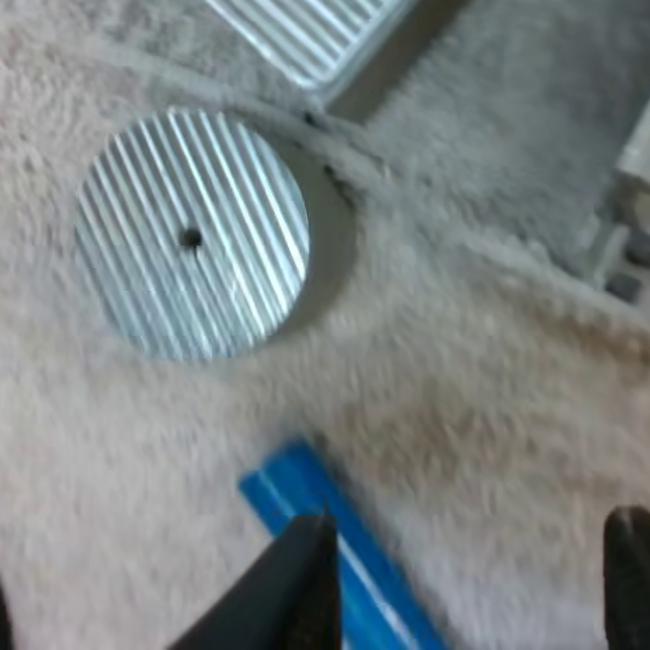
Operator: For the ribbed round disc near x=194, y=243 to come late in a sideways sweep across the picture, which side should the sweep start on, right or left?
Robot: right
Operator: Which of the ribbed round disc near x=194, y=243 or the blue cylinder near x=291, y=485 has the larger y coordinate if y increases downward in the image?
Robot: the blue cylinder
